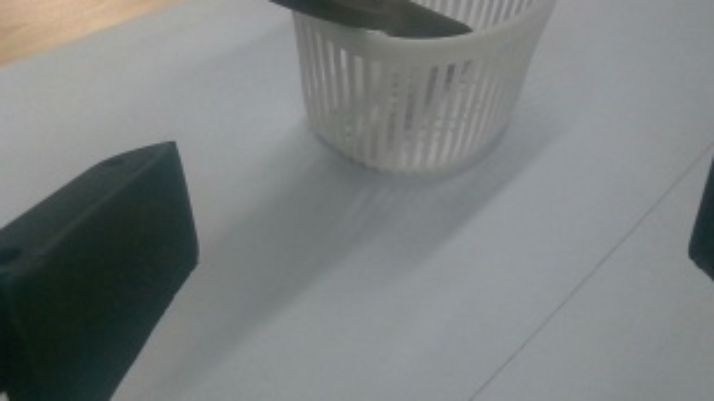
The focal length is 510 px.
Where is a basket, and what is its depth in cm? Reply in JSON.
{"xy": [409, 98], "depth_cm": 21.0}
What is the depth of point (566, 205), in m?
0.267
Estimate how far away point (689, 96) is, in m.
0.328
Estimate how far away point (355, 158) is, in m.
0.258
